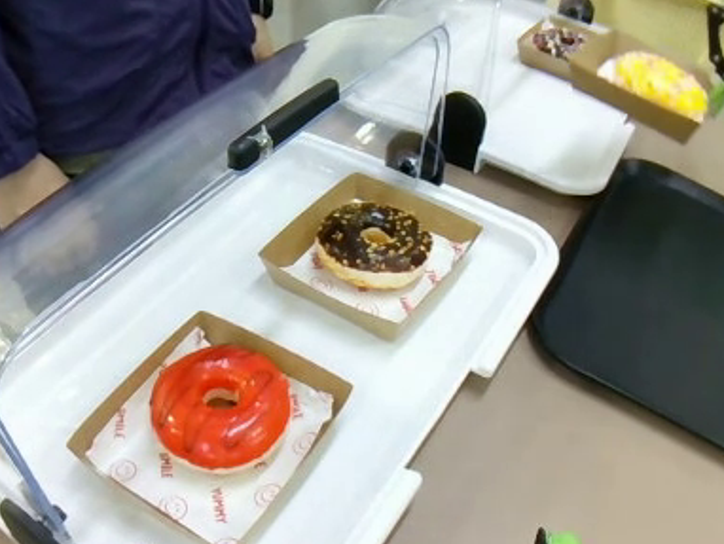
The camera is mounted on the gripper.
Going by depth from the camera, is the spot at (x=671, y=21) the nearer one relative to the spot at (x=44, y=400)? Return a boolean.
false
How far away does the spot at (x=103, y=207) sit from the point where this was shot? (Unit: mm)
330mm
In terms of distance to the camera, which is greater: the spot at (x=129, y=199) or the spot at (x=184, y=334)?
the spot at (x=184, y=334)
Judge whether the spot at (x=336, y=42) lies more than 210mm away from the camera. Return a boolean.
true
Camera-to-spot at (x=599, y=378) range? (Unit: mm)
504mm
